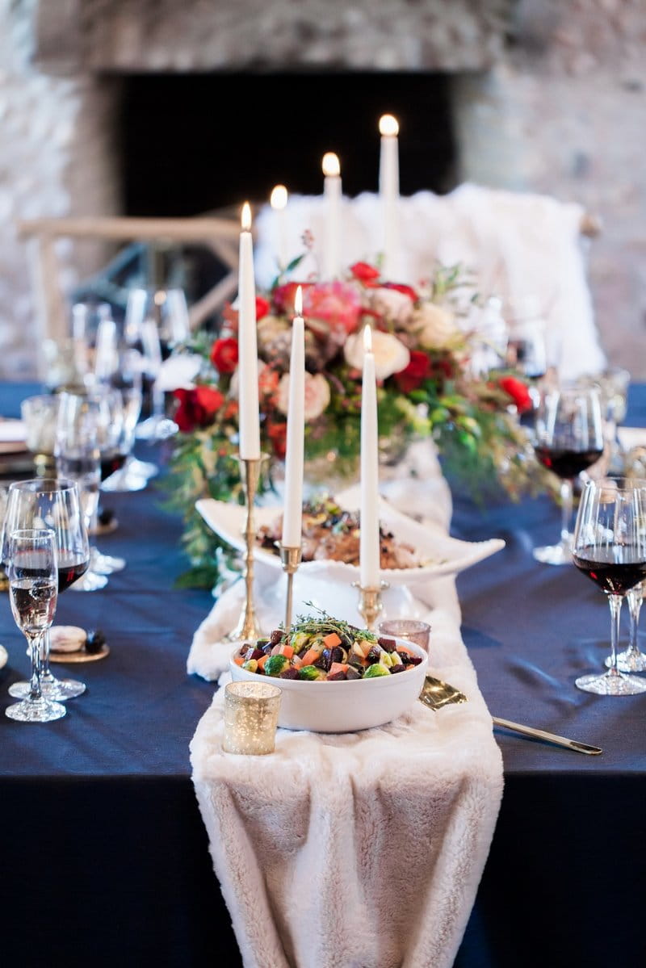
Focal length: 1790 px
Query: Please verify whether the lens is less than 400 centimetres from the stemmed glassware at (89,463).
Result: yep
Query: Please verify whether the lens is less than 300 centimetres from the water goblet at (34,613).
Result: yep
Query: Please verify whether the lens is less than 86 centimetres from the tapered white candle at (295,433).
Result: nope
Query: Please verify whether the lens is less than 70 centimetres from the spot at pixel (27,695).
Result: nope
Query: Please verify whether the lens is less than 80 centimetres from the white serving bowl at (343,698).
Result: nope
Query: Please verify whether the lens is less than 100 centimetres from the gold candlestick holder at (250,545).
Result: nope
